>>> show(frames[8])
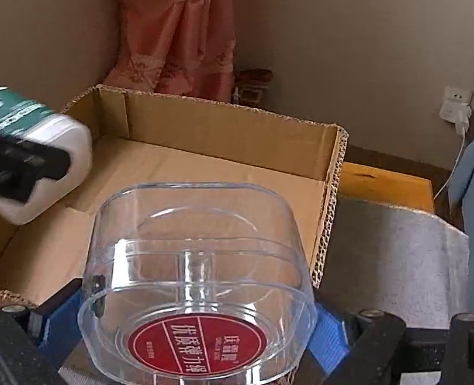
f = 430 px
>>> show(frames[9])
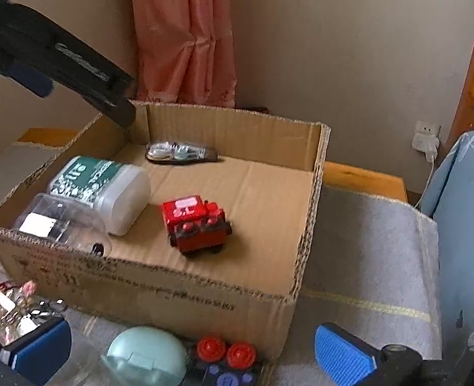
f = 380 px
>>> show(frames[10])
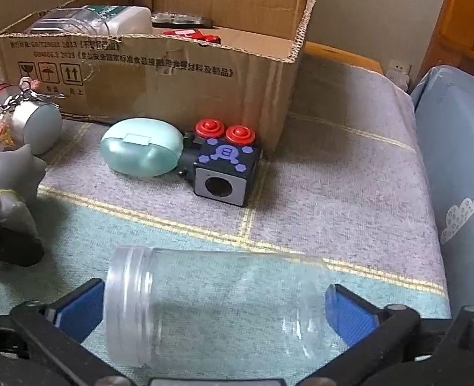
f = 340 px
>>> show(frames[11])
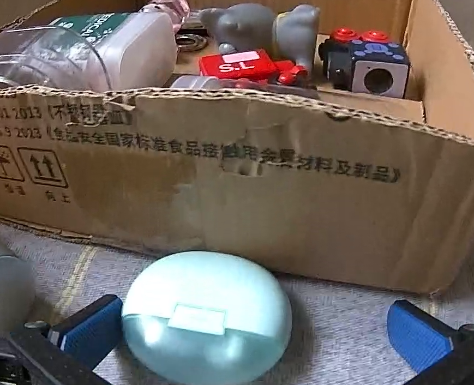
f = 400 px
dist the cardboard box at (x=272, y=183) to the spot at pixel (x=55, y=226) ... 0.107 m
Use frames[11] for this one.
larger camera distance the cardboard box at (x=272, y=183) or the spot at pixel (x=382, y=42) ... the spot at pixel (x=382, y=42)
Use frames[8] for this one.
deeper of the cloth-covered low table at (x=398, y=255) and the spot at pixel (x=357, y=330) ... the cloth-covered low table at (x=398, y=255)
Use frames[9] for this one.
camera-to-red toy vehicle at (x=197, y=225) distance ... 0.314 m
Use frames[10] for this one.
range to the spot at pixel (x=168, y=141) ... 0.227 m
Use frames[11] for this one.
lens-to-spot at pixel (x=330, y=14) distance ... 0.307 m
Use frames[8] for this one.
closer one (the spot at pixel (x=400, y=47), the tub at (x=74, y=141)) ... the tub at (x=74, y=141)
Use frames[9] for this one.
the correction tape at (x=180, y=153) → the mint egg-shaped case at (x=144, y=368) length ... 0.264 m
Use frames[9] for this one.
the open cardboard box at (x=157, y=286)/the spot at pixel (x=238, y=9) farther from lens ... the spot at pixel (x=238, y=9)
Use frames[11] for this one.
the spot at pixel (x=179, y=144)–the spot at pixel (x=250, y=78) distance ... 0.083 m
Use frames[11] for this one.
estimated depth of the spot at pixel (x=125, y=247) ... 0.168 m
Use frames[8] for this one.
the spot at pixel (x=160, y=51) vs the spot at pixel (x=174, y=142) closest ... the spot at pixel (x=174, y=142)
